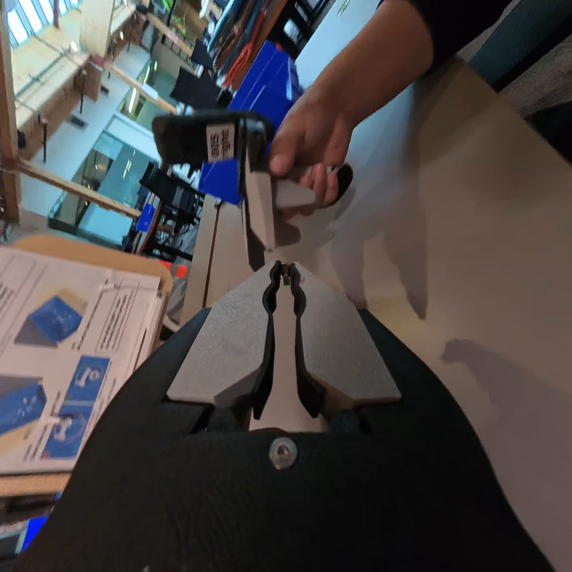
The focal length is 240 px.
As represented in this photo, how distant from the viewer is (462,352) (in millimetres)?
171

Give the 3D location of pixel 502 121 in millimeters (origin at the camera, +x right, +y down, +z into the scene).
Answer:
(179, -136, 198)

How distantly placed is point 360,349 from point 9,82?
618.7 cm

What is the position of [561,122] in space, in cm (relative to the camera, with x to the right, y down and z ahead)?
(22.5, -13.3, 19.6)

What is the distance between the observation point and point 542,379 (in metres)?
0.138

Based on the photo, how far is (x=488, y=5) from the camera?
0.720ft

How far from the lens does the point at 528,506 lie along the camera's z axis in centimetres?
12.8

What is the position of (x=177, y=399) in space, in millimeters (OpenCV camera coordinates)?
(-29, 30, 64)

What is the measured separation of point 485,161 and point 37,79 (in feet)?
26.127

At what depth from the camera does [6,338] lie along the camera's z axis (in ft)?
1.075

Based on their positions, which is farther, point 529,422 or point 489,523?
point 529,422

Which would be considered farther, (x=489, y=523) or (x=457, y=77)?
(x=457, y=77)

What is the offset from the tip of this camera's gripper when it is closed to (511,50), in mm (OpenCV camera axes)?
(258, -254, 122)

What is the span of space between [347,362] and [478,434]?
0.147 m

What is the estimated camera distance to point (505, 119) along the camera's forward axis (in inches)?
7.76

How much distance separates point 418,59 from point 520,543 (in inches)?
13.93

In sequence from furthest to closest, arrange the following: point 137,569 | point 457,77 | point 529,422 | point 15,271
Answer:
point 15,271 → point 457,77 → point 529,422 → point 137,569

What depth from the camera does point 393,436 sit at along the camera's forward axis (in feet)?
0.184

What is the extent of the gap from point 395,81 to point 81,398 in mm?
556

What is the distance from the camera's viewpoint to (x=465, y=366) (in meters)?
0.167

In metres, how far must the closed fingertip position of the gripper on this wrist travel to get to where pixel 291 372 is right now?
0.187

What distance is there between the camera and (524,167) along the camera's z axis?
177mm

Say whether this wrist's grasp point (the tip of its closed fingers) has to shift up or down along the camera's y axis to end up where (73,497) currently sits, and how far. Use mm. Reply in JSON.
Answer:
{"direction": "down", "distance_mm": 56}

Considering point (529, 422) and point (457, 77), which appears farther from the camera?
point (457, 77)

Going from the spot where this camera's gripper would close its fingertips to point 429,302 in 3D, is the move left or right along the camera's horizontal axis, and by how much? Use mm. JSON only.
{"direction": "right", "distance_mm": 119}

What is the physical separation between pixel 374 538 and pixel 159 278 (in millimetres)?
475

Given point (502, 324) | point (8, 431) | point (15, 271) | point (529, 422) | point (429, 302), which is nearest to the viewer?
point (529, 422)
